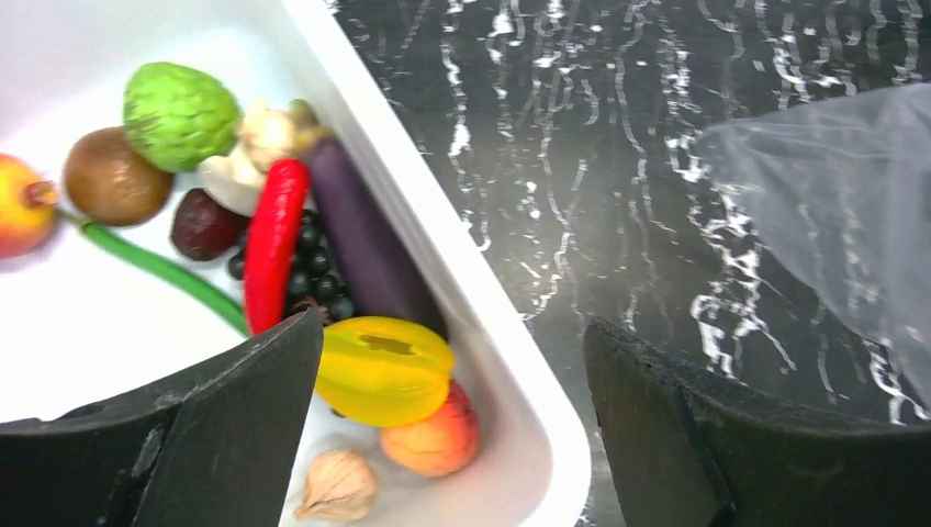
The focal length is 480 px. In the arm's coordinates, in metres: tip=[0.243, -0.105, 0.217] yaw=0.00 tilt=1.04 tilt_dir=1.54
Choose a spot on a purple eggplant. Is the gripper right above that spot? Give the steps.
Purple eggplant: at (389, 291)
Spot straight below the gripper: (443, 338)
Error right in the image ≈ -0.035 m
Error up in the image ≈ 0.030 m
Image right, in the arm's axes = (cos(yaw), sin(yaw)) = (cos(0.00), sin(0.00)) = (1.000, 0.000)
Image up, in the arm's axes = (-sin(yaw), cos(yaw)) = (0.000, 1.000)
Move = error right × image right + error up × image up = -0.035 × (1.000, 0.000) + 0.030 × (0.000, 1.000) = (-0.035, 0.030) m
New position = tip + move = (0.243, -0.105) + (-0.035, 0.030) = (0.208, -0.075) m
Distance to move = √((-0.035)² + 0.030²) = 0.046 m
Lined up (within 0.02 m)? 0.046 ≥ 0.02, so no
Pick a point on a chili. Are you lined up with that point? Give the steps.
Chili: at (276, 219)
Spot straight below the gripper: (443, 338)
Error right in the image ≈ -0.106 m
Error up in the image ≈ 0.073 m
Image right, in the arm's axes = (cos(yaw), sin(yaw)) = (cos(0.00), sin(0.00)) = (1.000, 0.000)
Image up, in the arm's axes = (-sin(yaw), cos(yaw)) = (0.000, 1.000)
Move = error right × image right + error up × image up = -0.106 × (1.000, 0.000) + 0.073 × (0.000, 1.000) = (-0.106, 0.073) m
New position = tip + move = (0.243, -0.105) + (-0.106, 0.073) = (0.137, -0.032) m
Distance to move = √((-0.106)² + 0.073²) = 0.129 m
Lined up (within 0.02 m)? 0.129 ≥ 0.02, so no
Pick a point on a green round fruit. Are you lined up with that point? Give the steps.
Green round fruit: at (182, 112)
Spot straight below the gripper: (443, 338)
Error right in the image ≈ -0.169 m
Error up in the image ≈ 0.141 m
Image right, in the arm's axes = (cos(yaw), sin(yaw)) = (cos(0.00), sin(0.00)) = (1.000, 0.000)
Image up, in the arm's axes = (-sin(yaw), cos(yaw)) = (0.000, 1.000)
Move = error right × image right + error up × image up = -0.169 × (1.000, 0.000) + 0.141 × (0.000, 1.000) = (-0.169, 0.141) m
New position = tip + move = (0.243, -0.105) + (-0.169, 0.141) = (0.074, 0.036) m
Distance to move = √((-0.169)² + 0.141²) = 0.220 m
Lined up (within 0.02 m)? 0.220 ≥ 0.02, so no
